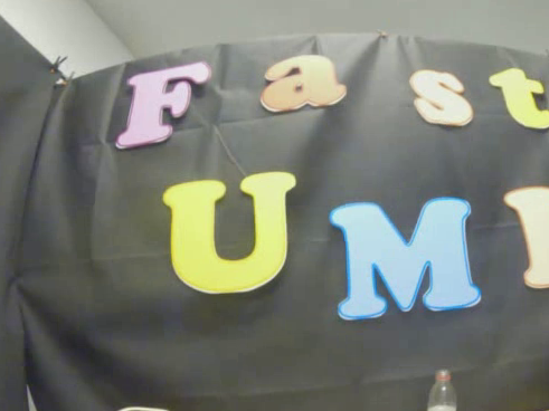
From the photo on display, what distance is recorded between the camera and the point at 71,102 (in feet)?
3.768

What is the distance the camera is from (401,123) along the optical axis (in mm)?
980

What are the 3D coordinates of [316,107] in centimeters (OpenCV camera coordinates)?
(11.6, -33.0, 101.4)

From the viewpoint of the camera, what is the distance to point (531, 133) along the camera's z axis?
940 millimetres

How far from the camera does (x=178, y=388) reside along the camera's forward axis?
0.781 meters

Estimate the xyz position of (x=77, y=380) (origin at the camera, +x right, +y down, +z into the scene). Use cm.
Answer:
(-58.5, 52.3, 79.6)

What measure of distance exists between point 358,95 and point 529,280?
0.776 meters

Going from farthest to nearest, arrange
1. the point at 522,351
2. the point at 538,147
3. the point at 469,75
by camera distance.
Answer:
the point at 469,75, the point at 538,147, the point at 522,351

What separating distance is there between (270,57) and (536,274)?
1.103 metres

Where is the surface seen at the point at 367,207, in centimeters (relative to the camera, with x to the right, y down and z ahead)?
(23.6, 0.1, 89.7)

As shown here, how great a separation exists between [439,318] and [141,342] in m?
0.775

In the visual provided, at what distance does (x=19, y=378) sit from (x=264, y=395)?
725mm

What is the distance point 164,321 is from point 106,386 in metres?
0.294

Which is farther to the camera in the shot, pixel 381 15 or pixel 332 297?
pixel 381 15

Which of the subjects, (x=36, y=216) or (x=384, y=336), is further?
(x=36, y=216)

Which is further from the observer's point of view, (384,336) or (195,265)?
(195,265)

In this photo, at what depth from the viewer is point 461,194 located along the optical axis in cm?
89.5

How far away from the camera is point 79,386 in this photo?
0.789 m

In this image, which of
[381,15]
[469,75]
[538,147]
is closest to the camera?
[538,147]

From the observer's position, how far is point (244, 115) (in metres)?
1.034

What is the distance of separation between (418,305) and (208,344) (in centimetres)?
53.9

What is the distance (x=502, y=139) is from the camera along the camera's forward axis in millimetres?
943

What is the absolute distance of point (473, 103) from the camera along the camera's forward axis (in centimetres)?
99.6
